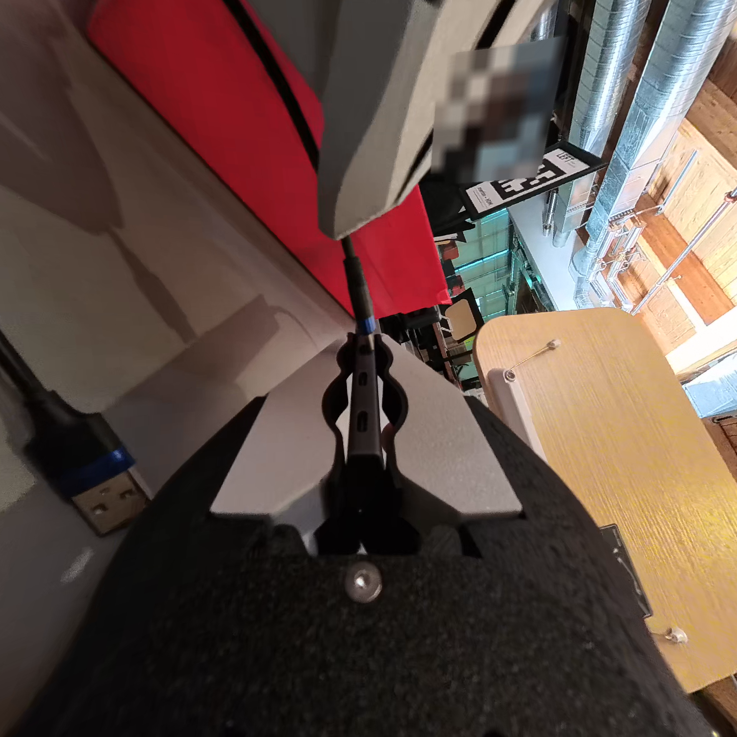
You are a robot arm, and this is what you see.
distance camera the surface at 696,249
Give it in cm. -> Its depth is about 336.8 centimetres.
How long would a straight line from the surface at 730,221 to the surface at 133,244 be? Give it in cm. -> roughly 466.7 centimetres
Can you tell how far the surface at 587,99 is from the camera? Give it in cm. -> Maybe 317.8 centimetres.
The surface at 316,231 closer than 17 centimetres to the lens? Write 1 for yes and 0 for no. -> 0
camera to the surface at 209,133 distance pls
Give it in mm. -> Depth: 152 millimetres.
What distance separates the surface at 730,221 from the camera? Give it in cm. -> Roughly 290.8 centimetres from the viewpoint.
